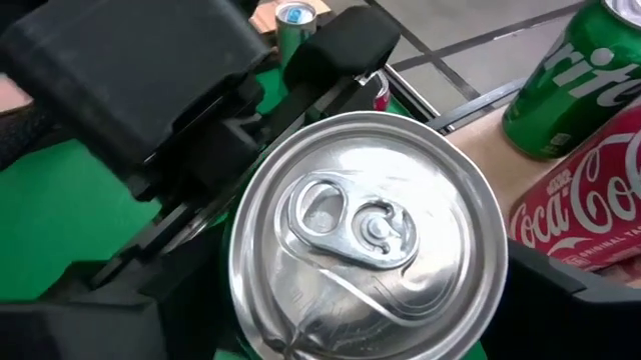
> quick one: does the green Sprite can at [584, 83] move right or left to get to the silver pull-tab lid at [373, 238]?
left
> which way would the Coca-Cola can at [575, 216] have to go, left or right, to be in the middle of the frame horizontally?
left
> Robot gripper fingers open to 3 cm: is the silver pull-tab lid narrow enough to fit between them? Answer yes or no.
Yes
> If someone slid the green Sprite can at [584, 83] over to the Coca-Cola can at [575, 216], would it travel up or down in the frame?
down
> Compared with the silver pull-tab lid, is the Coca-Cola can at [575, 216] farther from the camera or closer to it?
farther
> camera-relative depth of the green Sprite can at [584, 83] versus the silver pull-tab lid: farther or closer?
farther
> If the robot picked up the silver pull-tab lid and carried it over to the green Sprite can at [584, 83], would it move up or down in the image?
up
